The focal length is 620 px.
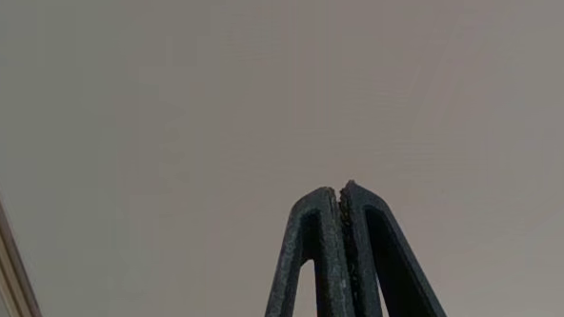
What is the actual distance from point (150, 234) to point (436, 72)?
1.187 feet

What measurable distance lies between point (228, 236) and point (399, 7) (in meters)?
0.30

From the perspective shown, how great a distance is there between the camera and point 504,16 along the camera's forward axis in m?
0.52

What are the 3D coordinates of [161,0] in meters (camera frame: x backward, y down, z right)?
(-0.569, -0.137, -0.106)

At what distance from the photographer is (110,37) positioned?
1.954 ft

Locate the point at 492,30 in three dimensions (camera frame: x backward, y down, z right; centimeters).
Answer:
(-53.1, -10.4, 17.4)

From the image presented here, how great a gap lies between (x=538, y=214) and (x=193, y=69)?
0.36 meters

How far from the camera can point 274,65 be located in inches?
22.85

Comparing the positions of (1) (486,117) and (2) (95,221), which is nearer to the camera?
(1) (486,117)

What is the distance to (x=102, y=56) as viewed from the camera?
23.92 inches

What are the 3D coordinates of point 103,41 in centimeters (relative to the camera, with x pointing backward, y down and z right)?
(-59.9, -10.8, -16.7)

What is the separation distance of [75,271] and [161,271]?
0.12 meters

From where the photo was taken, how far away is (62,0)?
58.6 centimetres

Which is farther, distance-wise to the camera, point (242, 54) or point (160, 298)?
point (160, 298)

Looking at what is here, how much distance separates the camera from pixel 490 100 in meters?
0.56

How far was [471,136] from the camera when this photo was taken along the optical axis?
1.900ft

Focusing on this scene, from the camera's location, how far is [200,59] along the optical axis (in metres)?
0.59

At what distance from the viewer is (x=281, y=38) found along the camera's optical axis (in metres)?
0.57

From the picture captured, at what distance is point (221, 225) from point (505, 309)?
32.7cm

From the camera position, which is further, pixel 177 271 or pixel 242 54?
pixel 177 271

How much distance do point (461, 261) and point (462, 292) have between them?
4.4 centimetres
